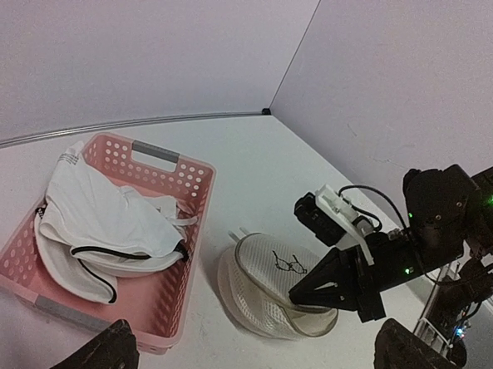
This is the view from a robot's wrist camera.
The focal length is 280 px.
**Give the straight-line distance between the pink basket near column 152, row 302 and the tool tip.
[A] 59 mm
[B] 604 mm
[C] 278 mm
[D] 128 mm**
[C]

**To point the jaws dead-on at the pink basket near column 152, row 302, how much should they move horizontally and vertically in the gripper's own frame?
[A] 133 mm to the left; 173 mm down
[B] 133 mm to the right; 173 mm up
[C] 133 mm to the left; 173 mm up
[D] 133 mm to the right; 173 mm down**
[A]

